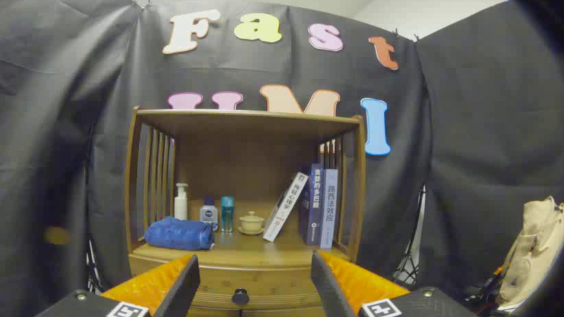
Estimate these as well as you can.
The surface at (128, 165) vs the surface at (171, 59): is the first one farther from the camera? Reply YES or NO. NO.
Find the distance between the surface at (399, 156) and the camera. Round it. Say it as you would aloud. Ninety-nine centimetres.
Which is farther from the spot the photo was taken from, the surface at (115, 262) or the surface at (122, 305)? The surface at (115, 262).
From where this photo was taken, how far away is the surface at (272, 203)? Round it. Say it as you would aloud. Eighty-three centimetres.
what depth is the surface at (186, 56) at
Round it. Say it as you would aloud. Eighty-eight centimetres.
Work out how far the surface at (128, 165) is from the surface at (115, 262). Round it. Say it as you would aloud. Sixty-seven centimetres.
